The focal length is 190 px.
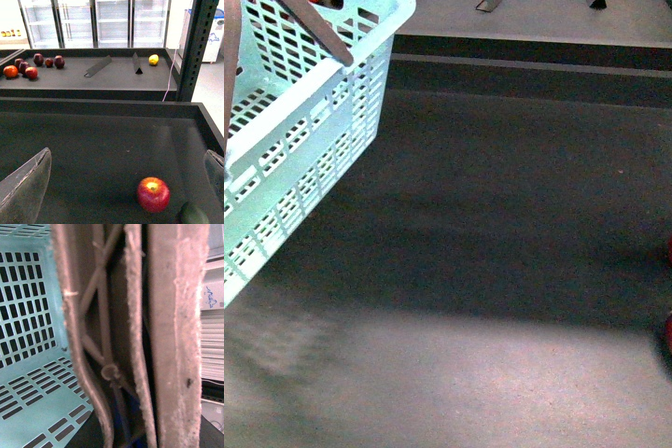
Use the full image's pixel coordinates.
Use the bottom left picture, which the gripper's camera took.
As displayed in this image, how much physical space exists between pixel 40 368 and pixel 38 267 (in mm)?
74

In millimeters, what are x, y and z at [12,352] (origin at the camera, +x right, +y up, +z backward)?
(-69, -12, -133)

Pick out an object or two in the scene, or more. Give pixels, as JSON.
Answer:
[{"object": "brown handles", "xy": [176, 317]}]

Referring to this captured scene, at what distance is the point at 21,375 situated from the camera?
13.8 centimetres

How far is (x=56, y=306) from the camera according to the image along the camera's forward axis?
0.149m

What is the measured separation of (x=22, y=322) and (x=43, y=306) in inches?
0.75

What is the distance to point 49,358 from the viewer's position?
0.151 metres

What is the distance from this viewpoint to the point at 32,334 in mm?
140

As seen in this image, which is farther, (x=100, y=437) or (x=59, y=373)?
(x=59, y=373)

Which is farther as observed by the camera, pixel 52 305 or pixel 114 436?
pixel 52 305

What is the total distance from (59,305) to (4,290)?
0.039m

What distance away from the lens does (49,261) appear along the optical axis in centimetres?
13.9

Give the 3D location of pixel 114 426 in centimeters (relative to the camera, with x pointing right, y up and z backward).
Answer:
(0.1, -3.0, -6.1)

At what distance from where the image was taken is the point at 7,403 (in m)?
0.113

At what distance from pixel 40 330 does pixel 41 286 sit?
0.032 metres

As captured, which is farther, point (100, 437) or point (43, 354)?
point (43, 354)

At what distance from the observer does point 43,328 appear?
146mm

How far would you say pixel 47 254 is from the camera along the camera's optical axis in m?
0.137
